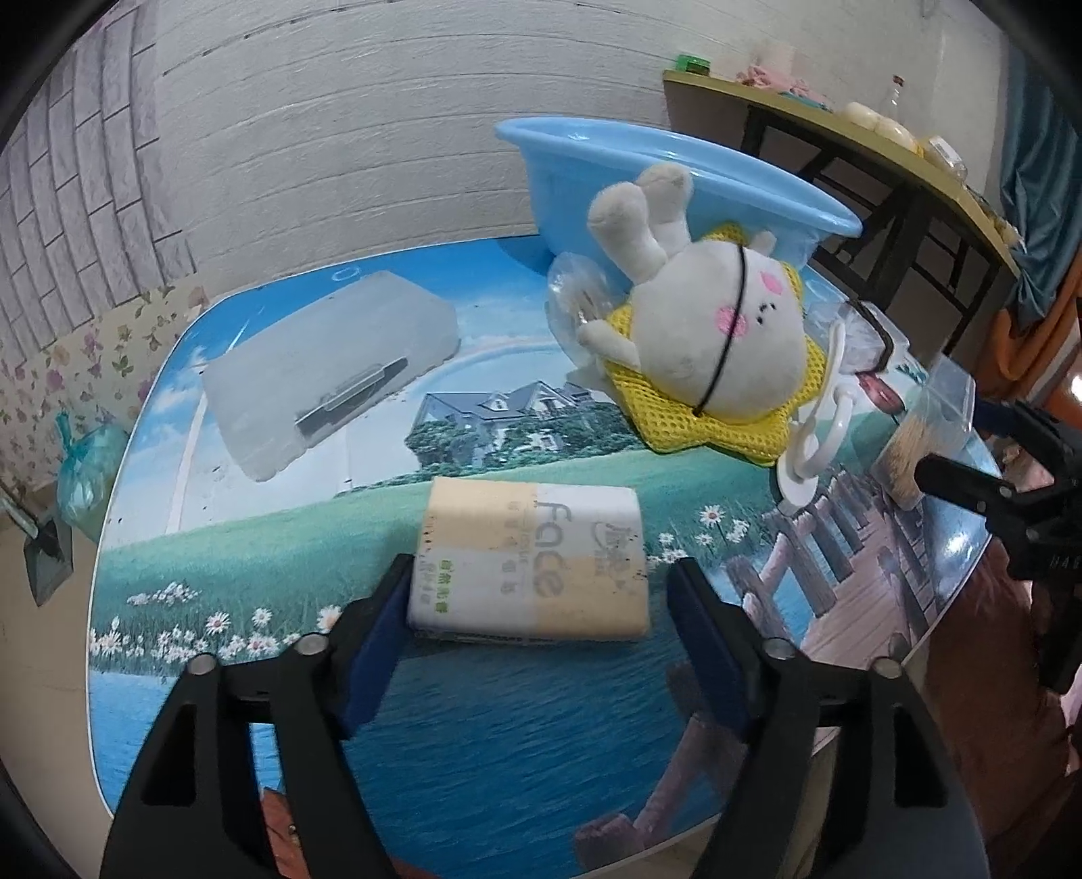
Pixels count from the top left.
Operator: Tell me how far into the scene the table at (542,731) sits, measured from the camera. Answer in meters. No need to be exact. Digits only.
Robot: 0.10
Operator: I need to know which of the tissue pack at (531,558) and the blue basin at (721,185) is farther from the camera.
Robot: blue basin
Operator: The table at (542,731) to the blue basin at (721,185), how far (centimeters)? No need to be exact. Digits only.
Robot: 21
